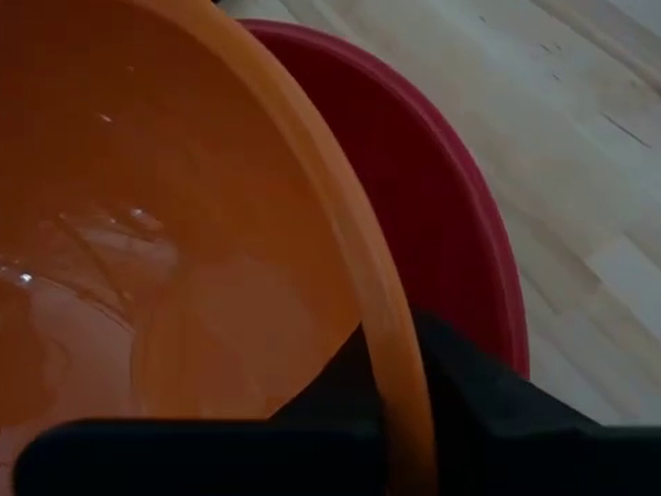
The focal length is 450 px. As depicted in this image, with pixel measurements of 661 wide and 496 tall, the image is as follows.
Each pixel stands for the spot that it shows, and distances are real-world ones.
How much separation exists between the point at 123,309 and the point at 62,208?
42 mm

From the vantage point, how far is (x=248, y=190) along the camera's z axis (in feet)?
0.44

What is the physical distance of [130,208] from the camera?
0.16 meters

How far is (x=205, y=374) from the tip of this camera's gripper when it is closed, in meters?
0.07

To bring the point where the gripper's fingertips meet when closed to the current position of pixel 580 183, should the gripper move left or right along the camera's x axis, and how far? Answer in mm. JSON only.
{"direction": "right", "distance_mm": 112}

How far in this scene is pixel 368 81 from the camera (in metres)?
0.17

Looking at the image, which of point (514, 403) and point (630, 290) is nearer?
point (514, 403)

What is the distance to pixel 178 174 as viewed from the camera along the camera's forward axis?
0.15 metres

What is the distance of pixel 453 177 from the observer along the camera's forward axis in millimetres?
152

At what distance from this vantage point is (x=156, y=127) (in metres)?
0.14

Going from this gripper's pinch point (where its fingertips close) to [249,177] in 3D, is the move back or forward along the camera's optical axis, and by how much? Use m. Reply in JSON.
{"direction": "forward", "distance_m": 0.025}

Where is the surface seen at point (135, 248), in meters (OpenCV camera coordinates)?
(-0.068, 0.000, 0.160)

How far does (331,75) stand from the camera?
17.8 cm

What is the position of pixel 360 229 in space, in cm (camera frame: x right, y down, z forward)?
(0.5, -0.3, 8.1)

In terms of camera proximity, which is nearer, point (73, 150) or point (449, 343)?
point (449, 343)

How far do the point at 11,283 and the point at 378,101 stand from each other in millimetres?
152

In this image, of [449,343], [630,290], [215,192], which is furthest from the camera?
[630,290]

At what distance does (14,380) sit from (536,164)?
25.2cm

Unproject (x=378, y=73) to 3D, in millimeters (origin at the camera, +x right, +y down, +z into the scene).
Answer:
(18, -66, 169)

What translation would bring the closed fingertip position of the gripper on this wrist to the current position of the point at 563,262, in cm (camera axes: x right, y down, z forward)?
(9.9, -1.2, 10.5)

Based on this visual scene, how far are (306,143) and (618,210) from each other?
19.4 centimetres

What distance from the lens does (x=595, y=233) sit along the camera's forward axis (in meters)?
0.21

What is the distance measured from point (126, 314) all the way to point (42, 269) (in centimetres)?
3.6

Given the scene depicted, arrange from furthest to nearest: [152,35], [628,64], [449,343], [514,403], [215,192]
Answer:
[628,64]
[215,192]
[152,35]
[449,343]
[514,403]

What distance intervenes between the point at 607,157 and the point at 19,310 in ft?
0.89

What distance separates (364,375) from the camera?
0.07m

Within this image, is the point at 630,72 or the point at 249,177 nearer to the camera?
the point at 249,177
